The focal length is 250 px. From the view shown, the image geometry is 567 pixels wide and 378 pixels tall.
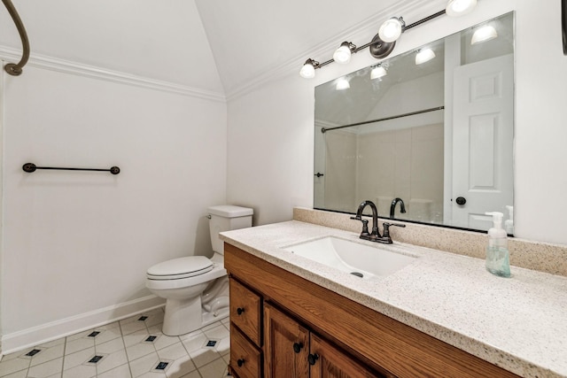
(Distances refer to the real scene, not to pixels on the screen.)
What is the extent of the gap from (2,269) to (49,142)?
86cm

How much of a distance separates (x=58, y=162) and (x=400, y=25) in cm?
225

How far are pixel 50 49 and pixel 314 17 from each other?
175cm

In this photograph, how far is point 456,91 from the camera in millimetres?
1047

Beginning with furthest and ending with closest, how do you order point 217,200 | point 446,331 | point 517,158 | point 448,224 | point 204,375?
1. point 217,200
2. point 204,375
3. point 448,224
4. point 517,158
5. point 446,331

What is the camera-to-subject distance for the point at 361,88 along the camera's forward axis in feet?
4.63

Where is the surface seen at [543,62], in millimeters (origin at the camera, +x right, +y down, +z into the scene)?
(868, -423, 833)

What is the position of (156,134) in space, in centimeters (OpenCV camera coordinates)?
(-109, -47, 213)

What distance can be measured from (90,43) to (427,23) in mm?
2123

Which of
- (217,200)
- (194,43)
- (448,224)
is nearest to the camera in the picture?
(448,224)

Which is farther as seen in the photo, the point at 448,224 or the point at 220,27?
the point at 220,27

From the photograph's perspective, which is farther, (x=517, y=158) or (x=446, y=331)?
(x=517, y=158)

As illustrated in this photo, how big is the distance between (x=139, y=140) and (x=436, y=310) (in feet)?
7.36

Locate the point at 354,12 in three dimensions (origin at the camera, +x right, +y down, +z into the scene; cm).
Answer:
(37, -90, 128)

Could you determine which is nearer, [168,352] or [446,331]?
[446,331]

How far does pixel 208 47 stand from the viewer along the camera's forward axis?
2170mm

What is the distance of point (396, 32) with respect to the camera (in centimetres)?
108

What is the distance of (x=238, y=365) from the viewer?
48.4 inches

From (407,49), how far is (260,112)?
1.20 meters

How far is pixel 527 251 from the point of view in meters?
0.83

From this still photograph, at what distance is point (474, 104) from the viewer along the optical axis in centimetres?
100

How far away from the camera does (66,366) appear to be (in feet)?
4.81

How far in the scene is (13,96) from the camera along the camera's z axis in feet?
5.25
